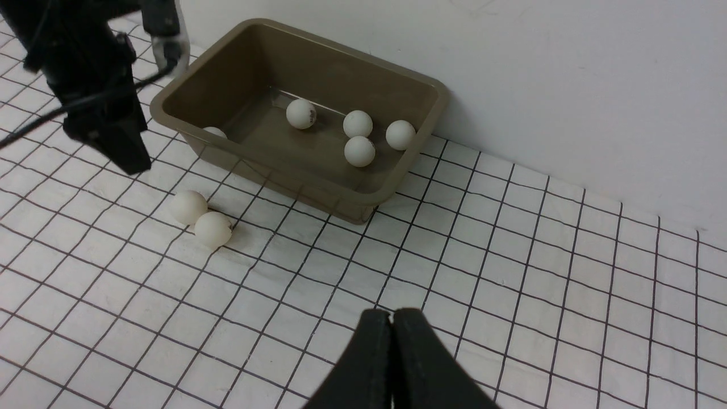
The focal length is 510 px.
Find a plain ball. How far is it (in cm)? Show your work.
Pixel: (356, 121)
Opposite edges: (343, 124), (372, 124)
Size in pixels = 372 − 343 = 29 px
Real size ≈ 4.0 cm
Depth = focal length × real size / size in pixels = 510 × 4.0 / 29 = 70.3 cm
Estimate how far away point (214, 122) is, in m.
0.695
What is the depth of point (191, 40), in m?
0.829
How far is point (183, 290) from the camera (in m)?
0.562
